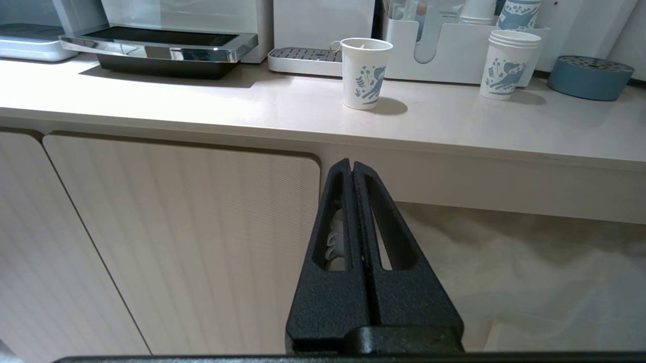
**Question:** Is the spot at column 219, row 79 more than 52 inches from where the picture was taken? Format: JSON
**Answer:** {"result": false}

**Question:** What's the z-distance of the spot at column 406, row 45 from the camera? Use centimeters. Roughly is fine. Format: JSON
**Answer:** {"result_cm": 59}

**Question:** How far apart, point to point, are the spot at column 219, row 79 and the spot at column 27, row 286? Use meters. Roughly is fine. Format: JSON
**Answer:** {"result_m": 0.63}

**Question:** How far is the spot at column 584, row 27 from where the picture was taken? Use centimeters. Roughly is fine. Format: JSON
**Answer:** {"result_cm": 63}

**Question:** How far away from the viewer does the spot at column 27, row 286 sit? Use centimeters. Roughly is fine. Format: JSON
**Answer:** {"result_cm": 71}

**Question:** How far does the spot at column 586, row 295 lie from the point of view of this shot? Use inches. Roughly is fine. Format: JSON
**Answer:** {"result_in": 27}

